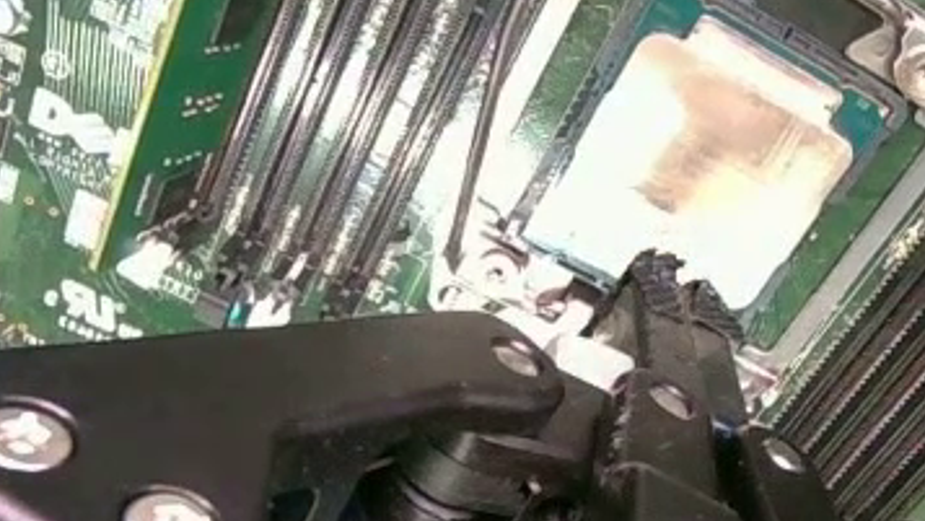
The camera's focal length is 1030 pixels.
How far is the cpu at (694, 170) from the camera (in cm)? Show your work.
Actual size ≈ 4.3 cm
Opposite edges: (595, 109), (800, 237)
Apparent size = √((800 − 595)² + (237 − 109)²) = 242 px
Distance from the camera = focal length × actual size ÷ apparent size = 1030 × 4.3 ÷ 242 = 18.3 cm
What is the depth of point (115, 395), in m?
0.08
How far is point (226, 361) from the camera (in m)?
0.09
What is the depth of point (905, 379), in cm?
20.7
